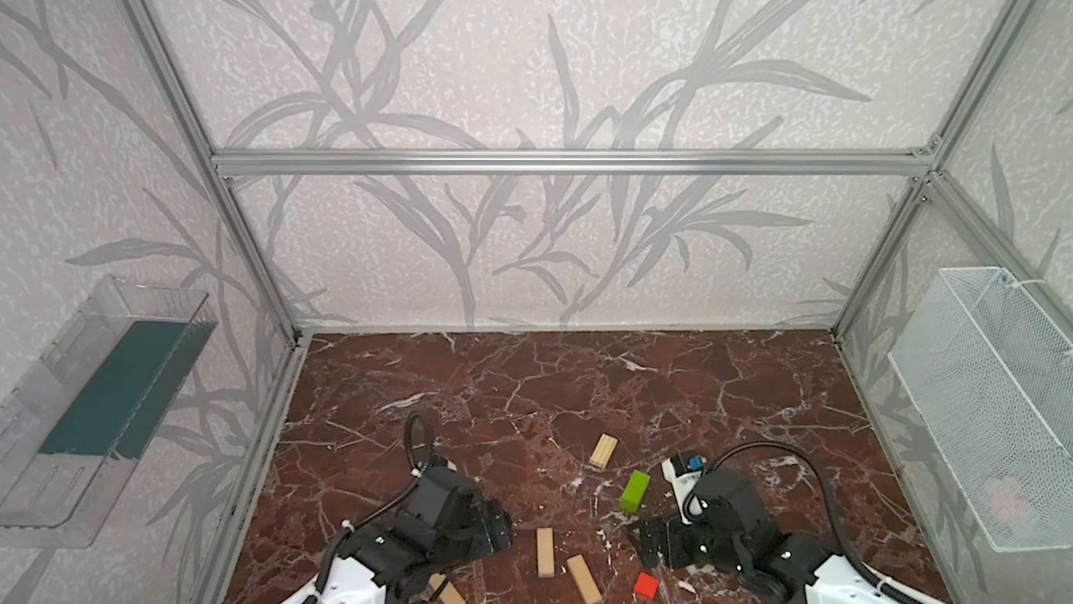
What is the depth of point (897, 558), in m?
0.923
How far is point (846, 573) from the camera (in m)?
0.569
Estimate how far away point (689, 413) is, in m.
1.107
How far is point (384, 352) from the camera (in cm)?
121.1
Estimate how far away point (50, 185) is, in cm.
67.8
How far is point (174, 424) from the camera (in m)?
0.911
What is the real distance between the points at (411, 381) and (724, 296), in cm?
68.0
